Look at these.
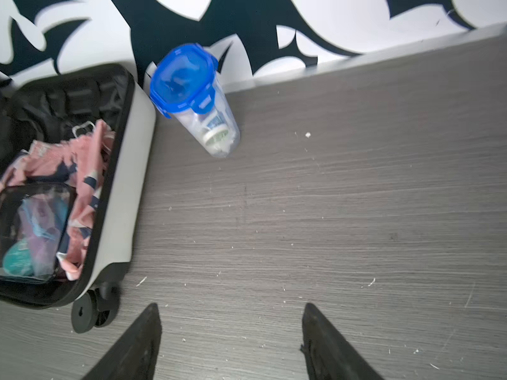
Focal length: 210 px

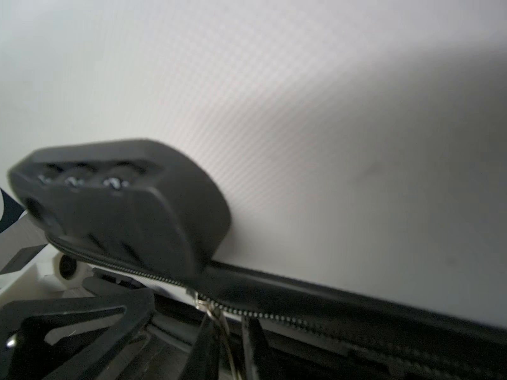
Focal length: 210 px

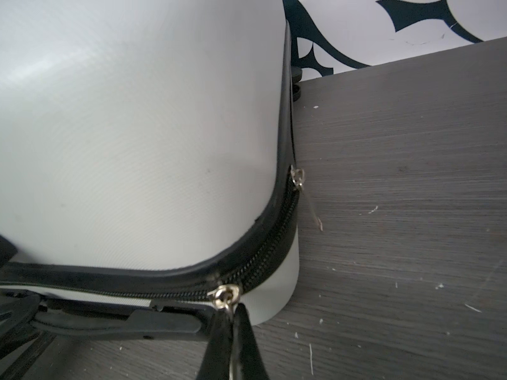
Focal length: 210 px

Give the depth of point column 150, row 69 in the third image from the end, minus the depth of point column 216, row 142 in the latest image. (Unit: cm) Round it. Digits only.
33
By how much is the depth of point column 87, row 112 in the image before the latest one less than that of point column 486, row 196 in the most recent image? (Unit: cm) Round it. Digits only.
15
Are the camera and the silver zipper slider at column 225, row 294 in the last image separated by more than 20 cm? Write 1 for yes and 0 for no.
0
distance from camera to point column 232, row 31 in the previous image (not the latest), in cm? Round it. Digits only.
4
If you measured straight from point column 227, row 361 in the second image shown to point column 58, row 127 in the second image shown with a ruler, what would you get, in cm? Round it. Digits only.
10
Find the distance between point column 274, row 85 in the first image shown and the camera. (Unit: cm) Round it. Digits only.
39
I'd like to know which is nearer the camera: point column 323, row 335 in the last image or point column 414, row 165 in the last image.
point column 323, row 335 in the last image
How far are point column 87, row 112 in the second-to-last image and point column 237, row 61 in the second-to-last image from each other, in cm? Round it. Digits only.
4
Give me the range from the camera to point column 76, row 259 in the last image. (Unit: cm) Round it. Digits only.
8
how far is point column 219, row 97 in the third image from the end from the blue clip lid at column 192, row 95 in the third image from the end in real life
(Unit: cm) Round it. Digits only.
4
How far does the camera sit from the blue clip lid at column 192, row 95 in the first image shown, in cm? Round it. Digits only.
23
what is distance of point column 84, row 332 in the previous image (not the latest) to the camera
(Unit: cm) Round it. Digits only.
12
